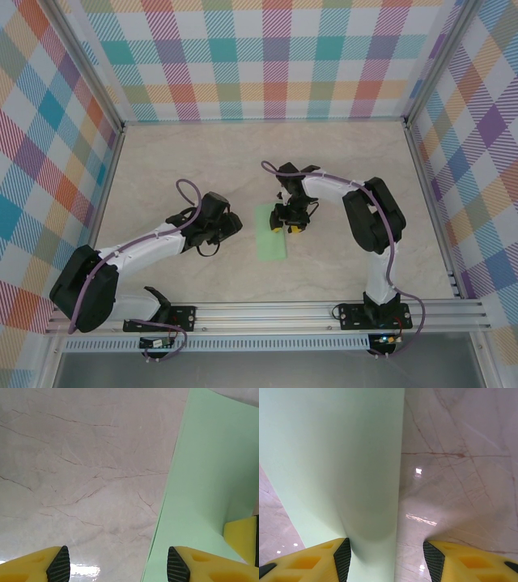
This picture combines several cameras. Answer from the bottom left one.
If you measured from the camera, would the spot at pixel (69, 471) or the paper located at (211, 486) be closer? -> The spot at pixel (69, 471).
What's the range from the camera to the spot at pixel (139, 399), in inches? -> 6.0 in.
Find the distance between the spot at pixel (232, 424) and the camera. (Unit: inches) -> 8.2 in.
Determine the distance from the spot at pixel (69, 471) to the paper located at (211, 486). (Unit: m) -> 0.126 m.
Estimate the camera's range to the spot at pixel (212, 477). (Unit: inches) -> 8.1 in.
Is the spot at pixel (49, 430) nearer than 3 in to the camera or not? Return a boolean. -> False
